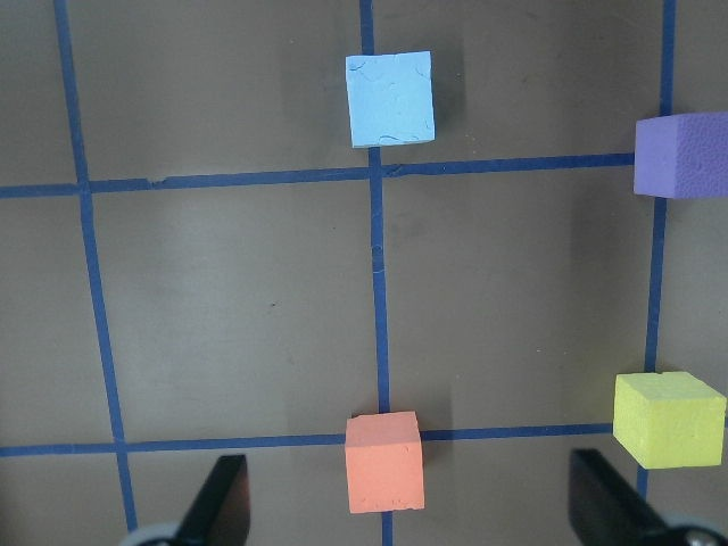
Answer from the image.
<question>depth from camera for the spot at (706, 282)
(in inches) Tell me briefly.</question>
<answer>The spot at (706, 282) lies at roughly 17.7 inches from the camera.</answer>
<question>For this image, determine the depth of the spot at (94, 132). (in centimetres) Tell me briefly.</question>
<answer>Looking through the camera, the spot at (94, 132) is about 43.3 centimetres away.</answer>
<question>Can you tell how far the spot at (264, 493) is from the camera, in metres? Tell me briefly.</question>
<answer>The camera is separated from the spot at (264, 493) by 0.494 metres.</answer>
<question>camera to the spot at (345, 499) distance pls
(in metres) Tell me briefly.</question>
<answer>The spot at (345, 499) has a depth from the camera of 0.494 metres.</answer>
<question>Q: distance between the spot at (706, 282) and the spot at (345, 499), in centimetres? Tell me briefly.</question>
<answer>distance from the spot at (706, 282) to the spot at (345, 499) is roughly 37.4 centimetres</answer>
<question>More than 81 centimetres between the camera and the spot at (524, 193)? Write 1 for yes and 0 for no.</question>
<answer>0</answer>
